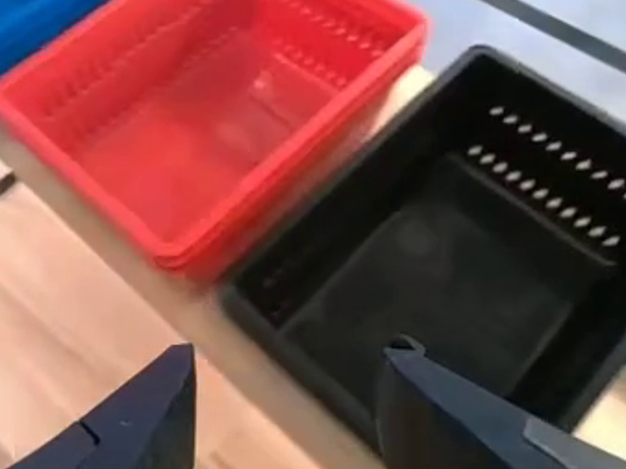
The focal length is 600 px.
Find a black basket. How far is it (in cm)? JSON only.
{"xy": [508, 236], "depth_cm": 26.5}
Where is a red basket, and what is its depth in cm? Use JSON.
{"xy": [182, 104], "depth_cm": 30.8}
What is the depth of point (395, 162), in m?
0.242
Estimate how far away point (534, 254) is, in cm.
26.1
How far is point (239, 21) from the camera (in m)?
0.314
